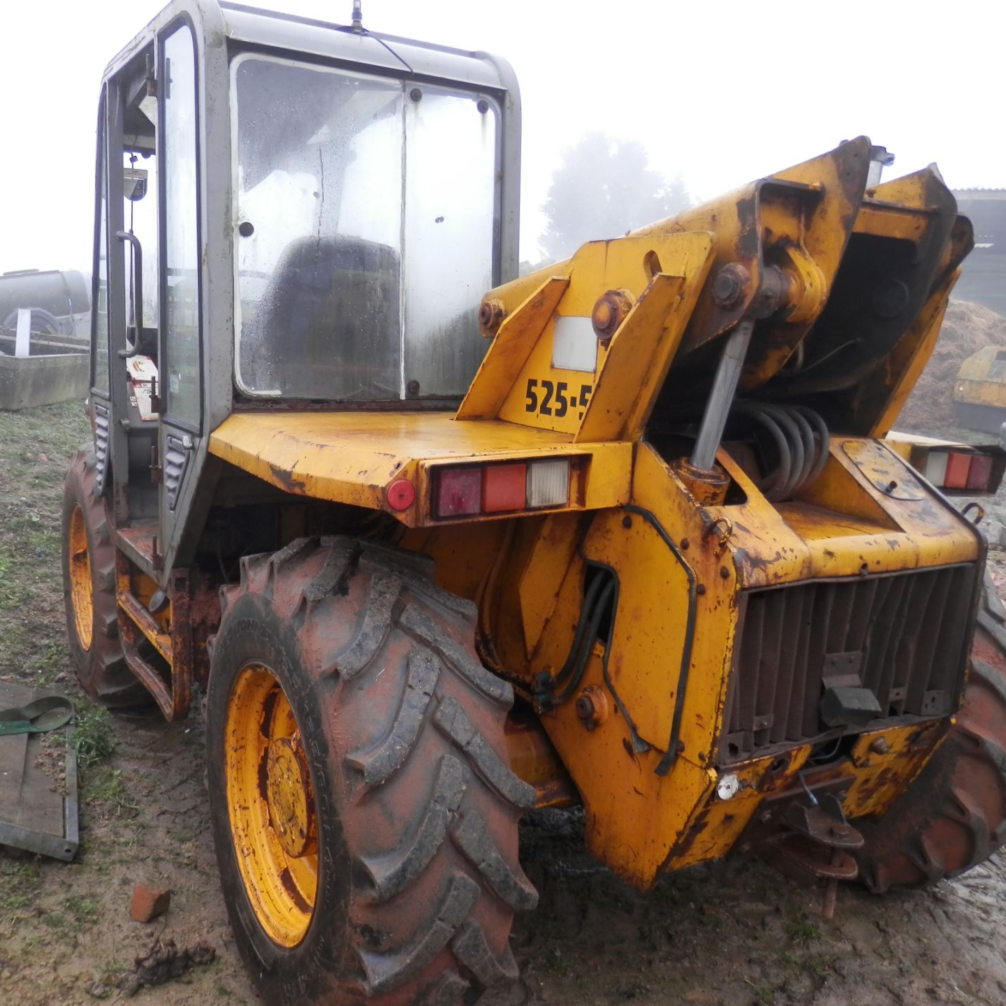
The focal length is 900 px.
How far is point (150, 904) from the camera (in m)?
2.73
